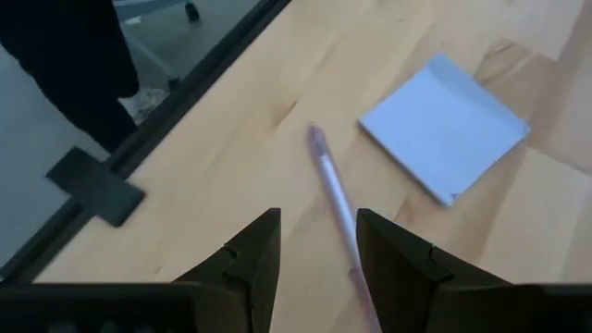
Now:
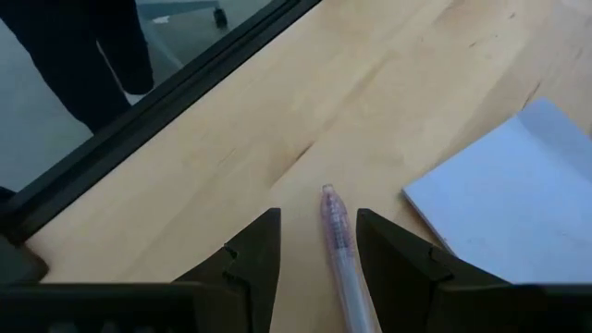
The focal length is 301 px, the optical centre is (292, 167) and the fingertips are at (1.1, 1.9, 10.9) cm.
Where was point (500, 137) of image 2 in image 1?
[417, 81]
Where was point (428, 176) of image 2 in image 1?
[377, 109]
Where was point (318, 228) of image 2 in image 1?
[309, 154]
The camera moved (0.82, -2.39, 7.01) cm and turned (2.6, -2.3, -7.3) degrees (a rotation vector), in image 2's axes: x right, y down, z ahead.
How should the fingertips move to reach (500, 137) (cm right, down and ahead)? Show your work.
Match in image 1: (417, 81)
Lens distortion: small
Without the rotation = (417, 81) rotated by (-2.6, 2.3, 7.3) degrees = (439, 112)
Parallax in x = 439 − 500 = -61 px
Pixels from centre = 439 − 292 = 147 px
Depth = (focal length × move right − pixels from centre × move ahead) / parallax = (301 × 0.82 − 147 × 7.01) / (-61) = (246.82 − 1030.47) / (-61) = -783.65 / (-61) = 12.8 cm
Right of the camera ≈ 9.0 cm
Down from the camera ≈ -1.3 cm
From the fingertips = (right, down, depth) − fingertips = (9.0, -1.3, 12.8) − (1.1, 1.9, 10.9) = (7.9, -3.2, 1.9) cm
Is that point where the fingertips would close? no
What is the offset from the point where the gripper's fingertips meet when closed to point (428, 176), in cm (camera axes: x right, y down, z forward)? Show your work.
Match in image 1: (377, 109)
Lens distortion: small
Without the rotation = (377, 109) rotated by (-2.6, 2.3, 7.3) degrees = (395, 134)
Parallax in y = 134 − 176 = -42 px
Pixels from centre = 134 − 167 = -33 px
Depth = (focal length × move down − pixels from centre × move ahead) / parallax = (301 × (-2.39) − (-33) × 7.01) / (-42) = (-719.39 − (-231.33)) / (-42) = -488.06 / (-42) = 11.6 cm
Right of the camera = (x − centre x) × depth / focal length = (428 − 292) × 11.6 / 301 = 5.2 cm
Down from the camera = (y − centre y) × depth / focal length = (176 − 167) × 11.6 / 301 = 0.3 cm
From the fingertips = (right, down, depth) − fingertips = (5.2, 0.3, 11.6) − (1.1, 1.9, 10.9) = (4.1, -1.6, 0.7) cm
Is that point where the fingertips would close? maybe
